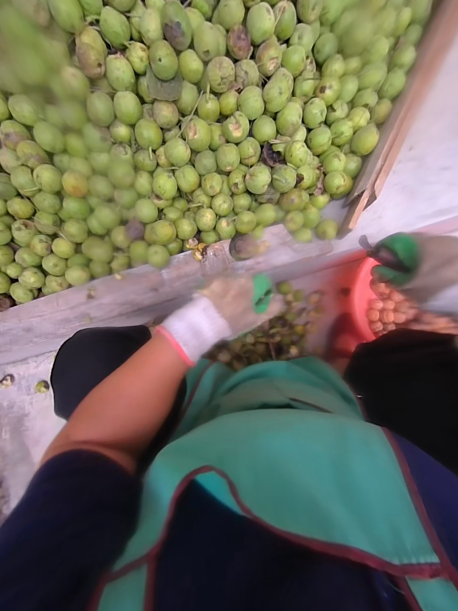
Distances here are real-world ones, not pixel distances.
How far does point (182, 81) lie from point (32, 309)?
0.541m

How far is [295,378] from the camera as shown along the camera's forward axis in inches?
19.85

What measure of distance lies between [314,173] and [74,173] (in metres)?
0.459

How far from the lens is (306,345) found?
27.84 inches

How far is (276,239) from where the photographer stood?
0.499 metres

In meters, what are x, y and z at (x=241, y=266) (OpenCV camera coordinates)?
(0.026, -0.080, 0.502)

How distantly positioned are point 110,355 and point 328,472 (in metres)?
0.328

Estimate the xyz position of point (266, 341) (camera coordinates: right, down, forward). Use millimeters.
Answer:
(106, 102, 696)

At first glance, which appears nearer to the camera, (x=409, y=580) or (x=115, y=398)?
(x=409, y=580)

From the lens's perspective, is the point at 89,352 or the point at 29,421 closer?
the point at 89,352

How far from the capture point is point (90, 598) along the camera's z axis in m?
0.125

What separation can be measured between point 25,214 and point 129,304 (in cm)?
25.8

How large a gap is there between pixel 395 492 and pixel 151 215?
1.685ft

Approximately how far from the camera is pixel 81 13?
0.374 metres

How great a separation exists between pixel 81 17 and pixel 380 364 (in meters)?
0.803

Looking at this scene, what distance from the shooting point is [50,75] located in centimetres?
39.5

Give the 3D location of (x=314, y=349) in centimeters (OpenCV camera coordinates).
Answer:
(24.5, 12.5, 70.1)

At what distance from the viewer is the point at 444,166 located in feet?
1.761

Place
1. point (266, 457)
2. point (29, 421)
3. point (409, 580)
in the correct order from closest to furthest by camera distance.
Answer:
point (409, 580) → point (266, 457) → point (29, 421)

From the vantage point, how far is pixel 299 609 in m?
0.121

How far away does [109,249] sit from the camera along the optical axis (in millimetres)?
488

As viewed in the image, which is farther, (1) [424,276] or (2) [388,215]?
(2) [388,215]

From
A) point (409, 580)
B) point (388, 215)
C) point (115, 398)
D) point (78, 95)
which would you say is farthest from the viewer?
point (388, 215)
